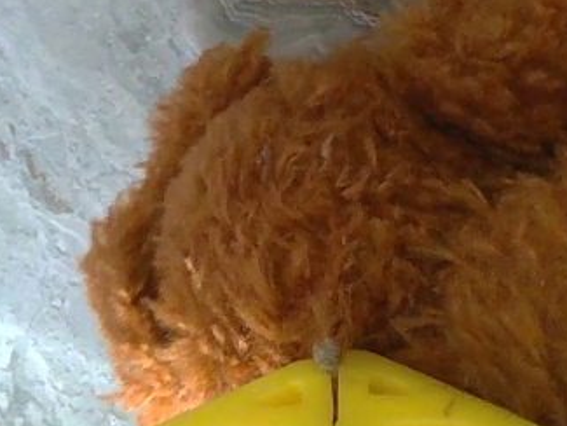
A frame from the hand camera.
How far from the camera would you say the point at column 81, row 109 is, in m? 0.259 m
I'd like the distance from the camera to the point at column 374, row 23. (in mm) 202 mm
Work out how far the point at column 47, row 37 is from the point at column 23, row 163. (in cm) 5.0 cm
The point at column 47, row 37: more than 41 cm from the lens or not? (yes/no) no
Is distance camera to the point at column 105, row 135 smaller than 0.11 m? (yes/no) no
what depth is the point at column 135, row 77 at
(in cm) 24.6 cm
